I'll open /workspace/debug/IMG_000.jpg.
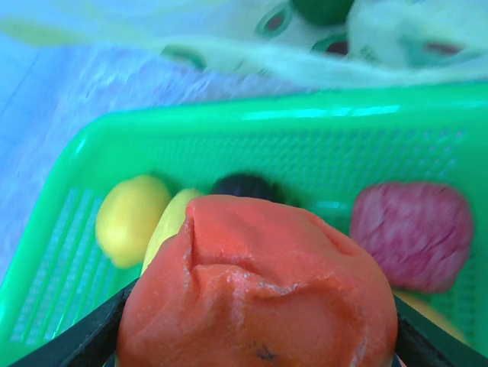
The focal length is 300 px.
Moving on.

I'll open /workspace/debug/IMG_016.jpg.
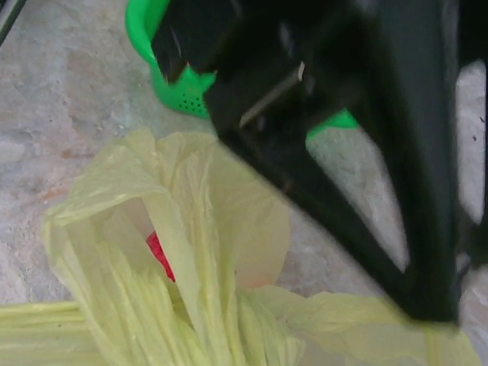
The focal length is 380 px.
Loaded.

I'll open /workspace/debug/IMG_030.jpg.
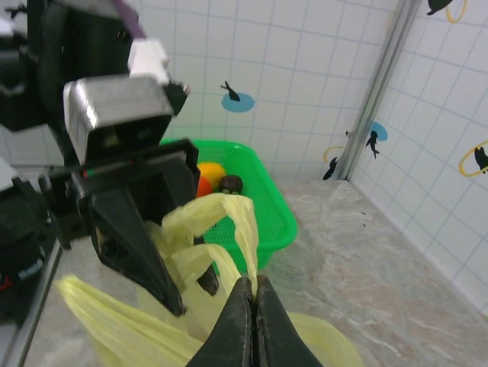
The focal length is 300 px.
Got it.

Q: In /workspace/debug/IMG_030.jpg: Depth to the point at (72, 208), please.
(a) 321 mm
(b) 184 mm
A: b
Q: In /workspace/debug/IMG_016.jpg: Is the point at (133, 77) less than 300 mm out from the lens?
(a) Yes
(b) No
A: b
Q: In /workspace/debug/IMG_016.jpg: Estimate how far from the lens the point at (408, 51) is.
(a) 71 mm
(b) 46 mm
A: a
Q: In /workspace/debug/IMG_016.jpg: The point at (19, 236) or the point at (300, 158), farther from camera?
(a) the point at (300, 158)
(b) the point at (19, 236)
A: b
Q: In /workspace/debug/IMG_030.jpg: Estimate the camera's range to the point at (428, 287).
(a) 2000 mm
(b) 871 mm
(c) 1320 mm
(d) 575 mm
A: d
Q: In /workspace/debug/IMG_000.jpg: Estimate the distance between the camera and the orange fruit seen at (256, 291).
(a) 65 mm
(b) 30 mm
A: a
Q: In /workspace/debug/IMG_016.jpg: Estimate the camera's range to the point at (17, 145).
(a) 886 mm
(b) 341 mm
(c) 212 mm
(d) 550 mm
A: b
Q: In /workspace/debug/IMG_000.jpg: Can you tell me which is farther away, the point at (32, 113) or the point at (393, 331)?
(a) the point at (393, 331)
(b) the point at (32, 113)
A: b
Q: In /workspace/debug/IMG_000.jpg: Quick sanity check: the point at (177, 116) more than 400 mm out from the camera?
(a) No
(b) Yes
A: a
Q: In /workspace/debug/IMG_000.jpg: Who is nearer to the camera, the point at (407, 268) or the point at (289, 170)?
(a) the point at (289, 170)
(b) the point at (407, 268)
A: b
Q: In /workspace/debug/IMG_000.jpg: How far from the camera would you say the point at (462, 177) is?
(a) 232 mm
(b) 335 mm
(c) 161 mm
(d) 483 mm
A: c
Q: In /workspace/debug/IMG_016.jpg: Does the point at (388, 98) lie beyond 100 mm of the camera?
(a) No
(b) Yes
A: a
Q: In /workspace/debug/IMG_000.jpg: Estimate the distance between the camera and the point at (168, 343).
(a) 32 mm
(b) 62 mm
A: b
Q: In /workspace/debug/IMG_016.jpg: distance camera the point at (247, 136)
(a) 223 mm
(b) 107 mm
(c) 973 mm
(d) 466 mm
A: b
